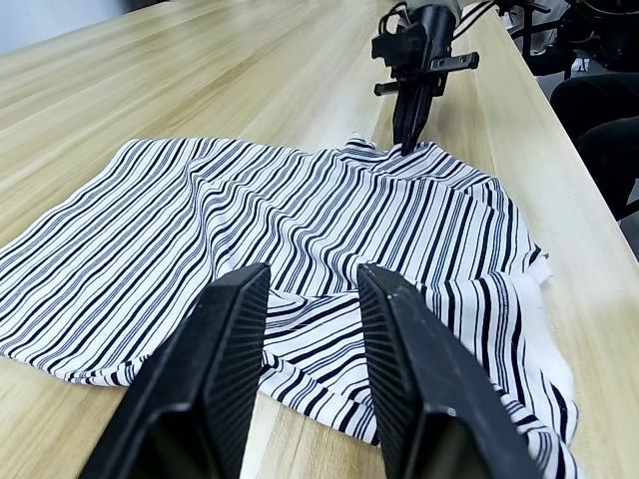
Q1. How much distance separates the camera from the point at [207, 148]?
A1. Its depth is about 35.3 cm.

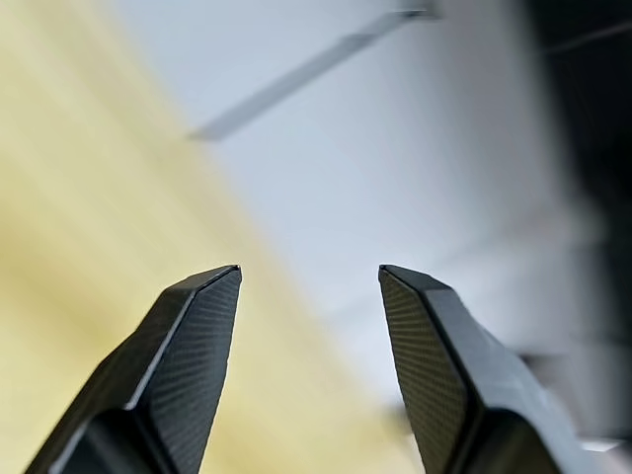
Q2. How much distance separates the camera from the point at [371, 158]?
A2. Its depth is about 85.5 cm.

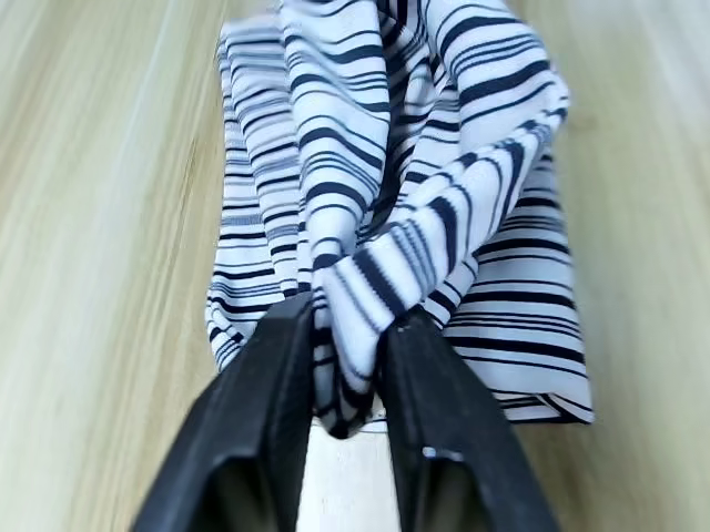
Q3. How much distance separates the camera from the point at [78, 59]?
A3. Its depth is about 24.1 cm.

